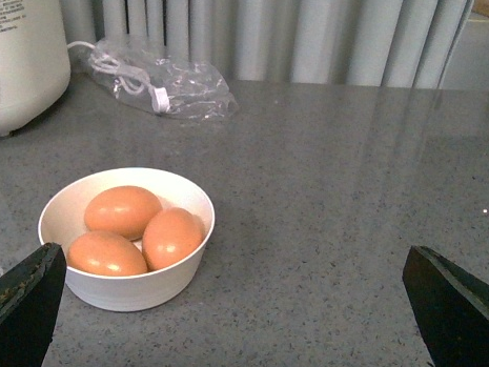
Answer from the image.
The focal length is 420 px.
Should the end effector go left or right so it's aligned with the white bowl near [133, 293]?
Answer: Left
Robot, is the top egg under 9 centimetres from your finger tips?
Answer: No
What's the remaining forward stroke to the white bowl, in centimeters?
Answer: Approx. 10.2 centimetres
